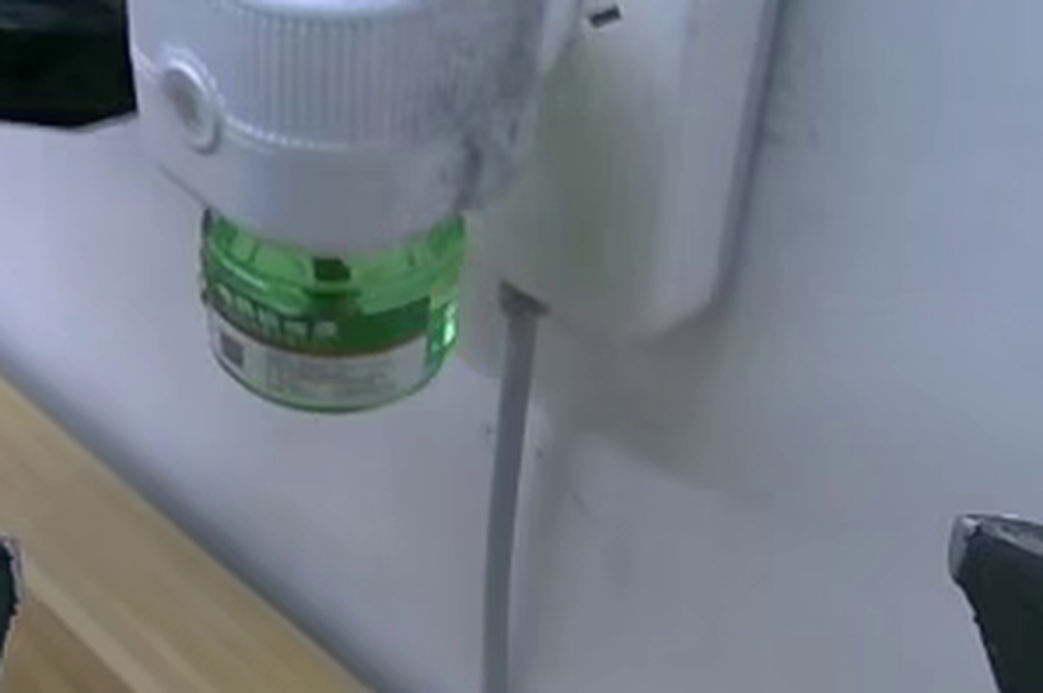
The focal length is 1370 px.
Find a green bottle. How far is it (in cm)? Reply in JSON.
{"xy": [330, 309], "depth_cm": 21.1}
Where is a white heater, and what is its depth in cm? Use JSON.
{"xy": [330, 8], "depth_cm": 17.4}
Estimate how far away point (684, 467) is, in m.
0.308
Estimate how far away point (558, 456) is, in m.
0.345
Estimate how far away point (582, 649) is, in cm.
37.3
